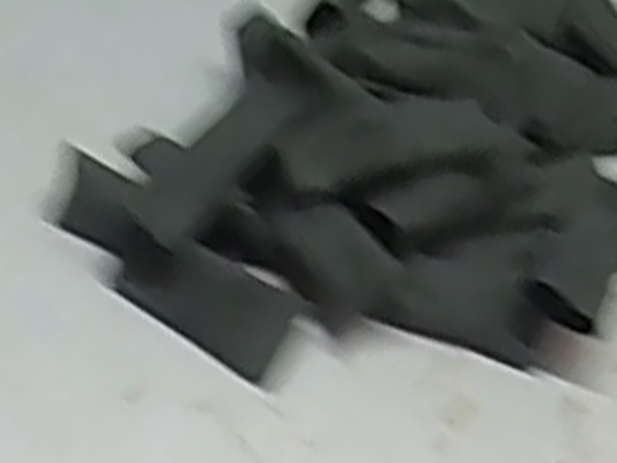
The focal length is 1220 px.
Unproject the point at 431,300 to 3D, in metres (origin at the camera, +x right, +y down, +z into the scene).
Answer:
(0.057, 0.032, 0.574)

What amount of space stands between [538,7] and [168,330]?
300 mm

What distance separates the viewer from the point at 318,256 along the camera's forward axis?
577 mm

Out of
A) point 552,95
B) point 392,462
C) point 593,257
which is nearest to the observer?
point 392,462

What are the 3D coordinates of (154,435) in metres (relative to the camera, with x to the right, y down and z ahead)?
(-0.067, 0.088, 0.530)

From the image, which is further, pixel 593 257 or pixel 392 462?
pixel 593 257

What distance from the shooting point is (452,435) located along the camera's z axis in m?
0.533

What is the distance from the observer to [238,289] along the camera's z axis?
1.873ft

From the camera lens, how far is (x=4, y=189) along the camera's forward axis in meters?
0.636

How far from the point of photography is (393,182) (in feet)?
1.896

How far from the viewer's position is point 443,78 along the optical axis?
61.1cm

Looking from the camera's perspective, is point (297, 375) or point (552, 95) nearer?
point (297, 375)

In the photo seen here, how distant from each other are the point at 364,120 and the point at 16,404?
8.32 inches

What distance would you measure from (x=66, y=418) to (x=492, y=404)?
18.8 centimetres

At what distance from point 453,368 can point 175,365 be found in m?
0.127

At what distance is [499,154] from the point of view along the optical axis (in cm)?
59.9

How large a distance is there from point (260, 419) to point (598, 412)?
148 mm

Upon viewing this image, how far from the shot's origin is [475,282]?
57.0 centimetres

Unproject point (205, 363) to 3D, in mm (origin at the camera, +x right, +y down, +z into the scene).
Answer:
(-47, 60, 559)

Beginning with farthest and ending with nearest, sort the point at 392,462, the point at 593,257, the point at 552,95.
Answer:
the point at 552,95
the point at 593,257
the point at 392,462

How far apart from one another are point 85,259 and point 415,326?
0.545ft

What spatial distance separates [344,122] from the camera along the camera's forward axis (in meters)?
0.595
